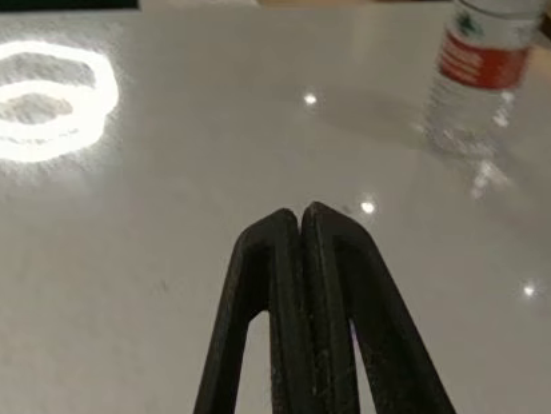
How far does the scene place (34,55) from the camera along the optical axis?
737 millimetres

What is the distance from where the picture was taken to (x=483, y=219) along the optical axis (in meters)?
0.624

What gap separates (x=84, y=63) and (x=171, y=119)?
110 millimetres

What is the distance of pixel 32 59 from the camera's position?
28.67 inches

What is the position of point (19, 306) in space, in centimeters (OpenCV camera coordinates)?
(-15.1, 5.9, 50.0)

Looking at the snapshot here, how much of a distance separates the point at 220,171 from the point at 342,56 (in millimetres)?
220

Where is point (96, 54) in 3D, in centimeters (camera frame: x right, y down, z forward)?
(-15.4, -13.1, 74.9)

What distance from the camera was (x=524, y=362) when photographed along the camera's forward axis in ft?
1.696

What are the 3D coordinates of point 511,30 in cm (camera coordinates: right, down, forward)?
(16.8, -12.4, 62.8)

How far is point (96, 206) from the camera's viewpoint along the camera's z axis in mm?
584

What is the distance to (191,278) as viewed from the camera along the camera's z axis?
54.0 centimetres

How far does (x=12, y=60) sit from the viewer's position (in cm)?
72.5

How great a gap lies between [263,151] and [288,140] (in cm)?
2.8

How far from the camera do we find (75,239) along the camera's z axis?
0.554 m

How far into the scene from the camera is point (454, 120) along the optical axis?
66.8 centimetres

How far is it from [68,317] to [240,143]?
0.729 feet

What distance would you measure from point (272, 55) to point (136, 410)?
16.49 inches
